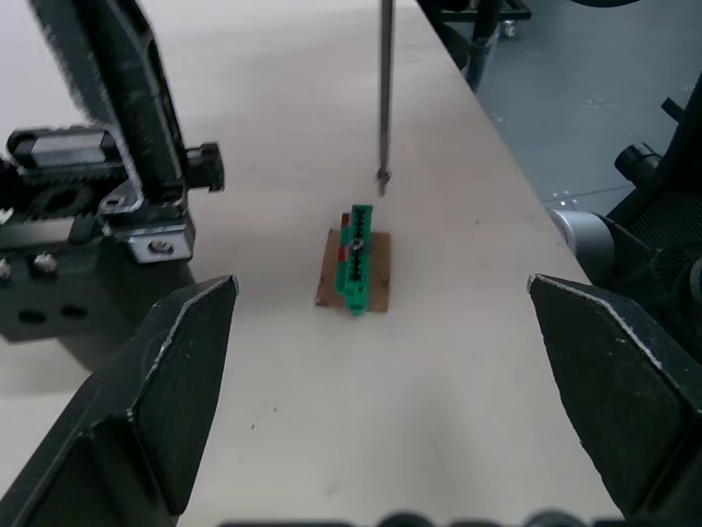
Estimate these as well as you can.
**Question:** Determine whether the surface at (x=645, y=161) is positioned farther from the camera than the surface at (x=475, y=230).
**Answer:** yes

**Question:** Determine whether the surface at (x=32, y=399) is positioned farther from the camera than the surface at (x=308, y=260).
**Answer:** no

**Question:** Determine whether the surface at (x=144, y=108) is positioned farther from the camera than the surface at (x=313, y=505).
**Answer:** no

**Question:** How far from the camera would you say the surface at (x=570, y=255) is in cm? Roughly is fine.
**Answer:** 18

